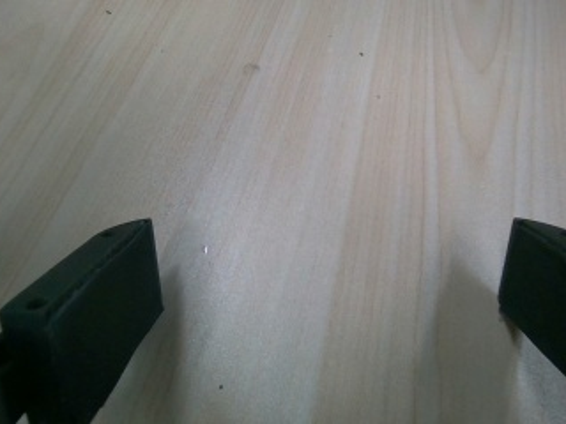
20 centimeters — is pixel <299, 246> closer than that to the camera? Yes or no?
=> yes
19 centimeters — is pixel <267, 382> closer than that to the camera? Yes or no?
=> yes
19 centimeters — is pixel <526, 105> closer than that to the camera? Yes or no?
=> yes
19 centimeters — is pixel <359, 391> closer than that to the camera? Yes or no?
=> yes
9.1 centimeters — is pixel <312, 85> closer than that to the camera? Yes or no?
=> no
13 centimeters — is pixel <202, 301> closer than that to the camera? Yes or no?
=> yes
